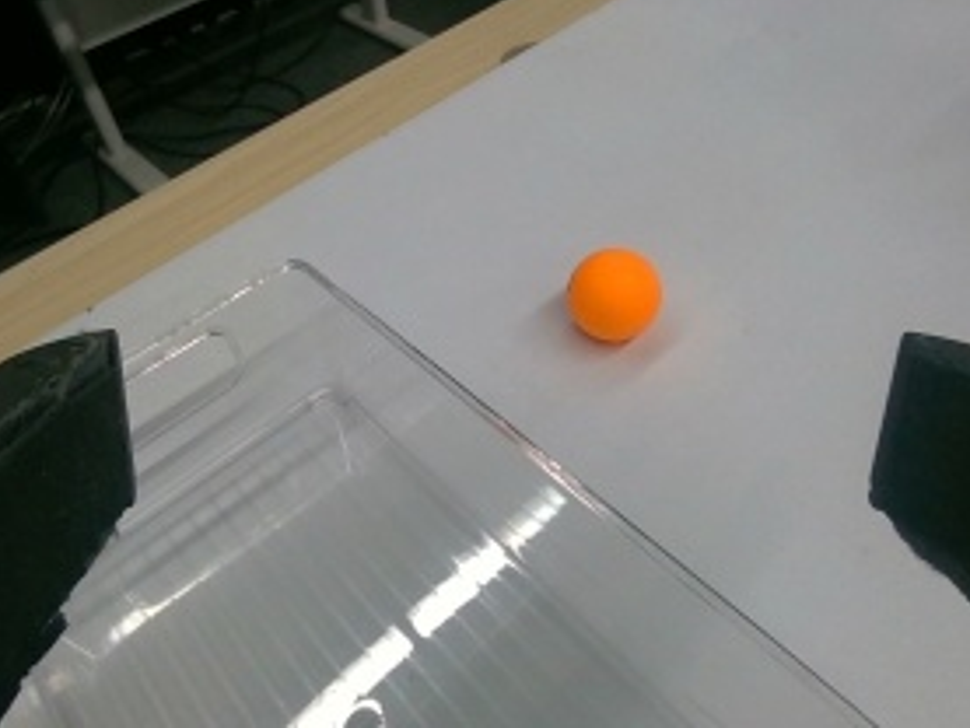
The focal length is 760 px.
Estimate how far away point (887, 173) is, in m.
0.404
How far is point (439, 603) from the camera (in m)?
0.270
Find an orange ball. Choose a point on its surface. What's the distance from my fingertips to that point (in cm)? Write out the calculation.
Where the fingertips would meet: at (499, 358), depth: about 11.4 cm
Orange ball: at (618, 281), depth: about 32.1 cm
Ahead = object depth - fingertip depth = 32.1 - 11.4 = 20.7 cm
Right of the fingertips: about 6.8 cm
Down from the fingertips: about -1.9 cm
Straight-line distance = sqrt(ahead^2 + right^2 + down^2) = sqrt(20.7^2 + 6.8^2 + (-1.9)^2) = 21.9 cm
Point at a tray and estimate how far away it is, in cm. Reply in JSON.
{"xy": [365, 572], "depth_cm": 28.1}
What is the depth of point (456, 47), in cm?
57.5
